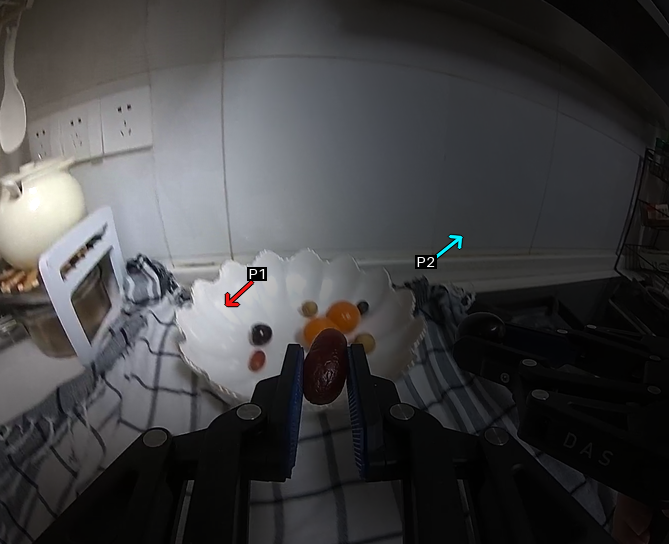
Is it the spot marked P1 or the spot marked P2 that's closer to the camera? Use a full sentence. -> In the depth comparison of the spot marked P1 and the spot marked P2, the closer one is the spot marked P1.
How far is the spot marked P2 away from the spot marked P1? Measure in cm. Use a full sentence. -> As the crow flies, the spot marked P2 to the spot marked P1 is 41.2 cm.
